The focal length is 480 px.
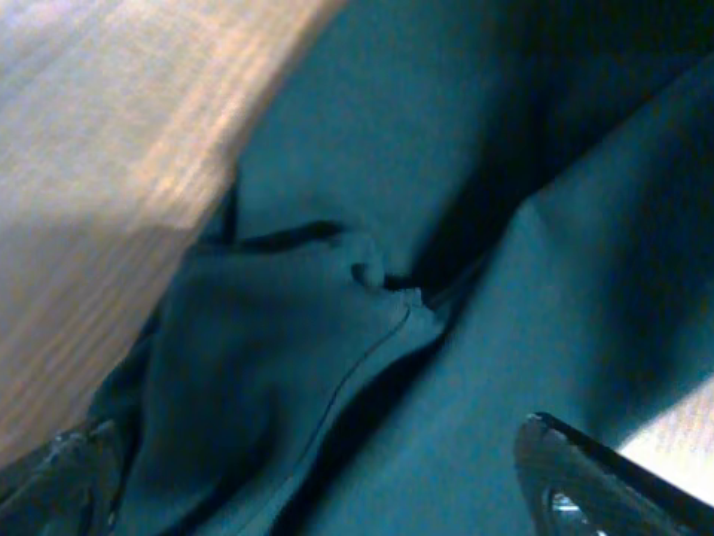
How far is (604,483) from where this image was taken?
0.072 metres

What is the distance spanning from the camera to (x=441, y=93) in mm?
236

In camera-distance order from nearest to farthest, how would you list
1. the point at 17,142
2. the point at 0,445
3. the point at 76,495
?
1. the point at 76,495
2. the point at 0,445
3. the point at 17,142

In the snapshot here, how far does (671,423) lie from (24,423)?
0.889 ft

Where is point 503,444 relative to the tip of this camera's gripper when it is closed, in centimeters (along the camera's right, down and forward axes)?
(6.7, 3.7, 10.3)

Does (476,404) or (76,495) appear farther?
(476,404)

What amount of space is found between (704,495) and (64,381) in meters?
0.274

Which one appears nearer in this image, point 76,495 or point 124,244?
point 76,495

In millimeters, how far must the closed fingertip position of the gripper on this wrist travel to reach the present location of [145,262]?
133

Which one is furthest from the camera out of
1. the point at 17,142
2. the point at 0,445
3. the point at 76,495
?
the point at 17,142

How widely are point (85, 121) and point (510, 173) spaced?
0.194m

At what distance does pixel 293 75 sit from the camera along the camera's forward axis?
22.6 cm

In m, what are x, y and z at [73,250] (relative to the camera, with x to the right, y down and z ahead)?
(-0.116, -0.007, 0.189)

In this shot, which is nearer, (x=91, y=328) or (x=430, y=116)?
(x=91, y=328)

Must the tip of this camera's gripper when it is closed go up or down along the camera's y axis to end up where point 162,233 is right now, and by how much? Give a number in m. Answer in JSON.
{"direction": "up", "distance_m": 0.049}

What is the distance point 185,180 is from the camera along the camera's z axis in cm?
20.7

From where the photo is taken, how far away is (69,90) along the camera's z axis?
205mm

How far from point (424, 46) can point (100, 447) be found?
0.736ft

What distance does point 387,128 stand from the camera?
227 millimetres

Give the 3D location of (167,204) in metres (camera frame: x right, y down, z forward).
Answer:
(-0.082, -0.027, 0.202)

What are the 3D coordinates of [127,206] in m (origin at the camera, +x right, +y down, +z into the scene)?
(-0.098, -0.026, 0.198)

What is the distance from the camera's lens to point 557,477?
8.4 cm

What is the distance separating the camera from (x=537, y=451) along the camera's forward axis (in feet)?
0.299

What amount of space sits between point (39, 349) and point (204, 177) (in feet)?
0.314

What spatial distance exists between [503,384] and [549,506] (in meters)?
0.119

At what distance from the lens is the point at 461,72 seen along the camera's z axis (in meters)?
0.240

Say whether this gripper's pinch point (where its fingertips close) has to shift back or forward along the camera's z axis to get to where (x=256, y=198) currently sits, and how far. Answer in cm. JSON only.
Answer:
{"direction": "forward", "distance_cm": 10.6}
